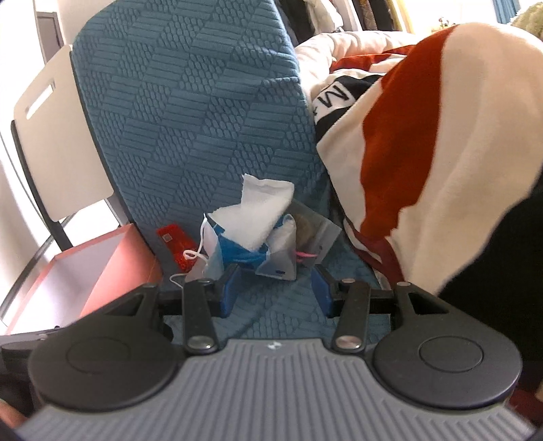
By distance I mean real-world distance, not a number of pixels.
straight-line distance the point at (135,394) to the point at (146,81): 0.403 meters
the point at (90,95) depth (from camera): 0.307 meters
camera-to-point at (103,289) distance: 0.284 meters
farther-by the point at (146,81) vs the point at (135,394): 0.278 meters
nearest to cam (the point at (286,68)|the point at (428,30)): the point at (286,68)
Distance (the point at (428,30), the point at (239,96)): 2.258 meters
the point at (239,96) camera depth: 0.329 meters
